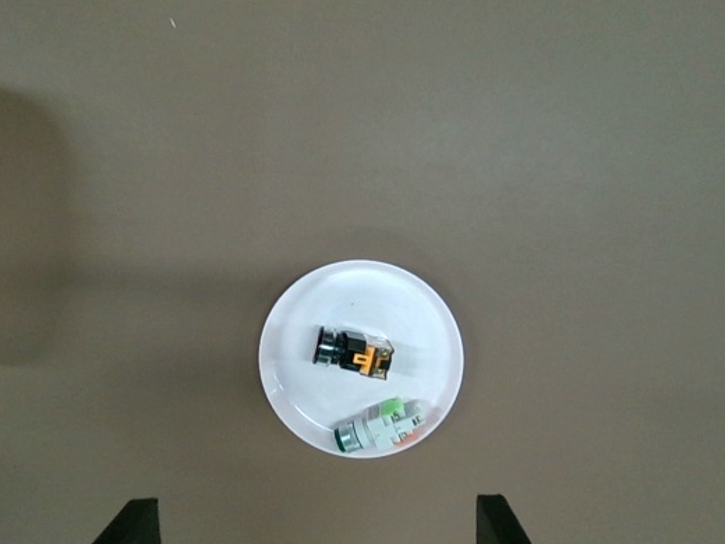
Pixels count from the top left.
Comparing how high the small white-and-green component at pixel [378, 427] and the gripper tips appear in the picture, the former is higher.
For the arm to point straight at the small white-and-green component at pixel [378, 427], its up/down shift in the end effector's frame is 8.0 cm down.
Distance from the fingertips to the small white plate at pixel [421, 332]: 33.4 cm.
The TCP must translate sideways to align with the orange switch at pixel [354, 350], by 1.5 cm to the right.
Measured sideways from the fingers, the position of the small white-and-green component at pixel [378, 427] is 3.6 cm to the right.
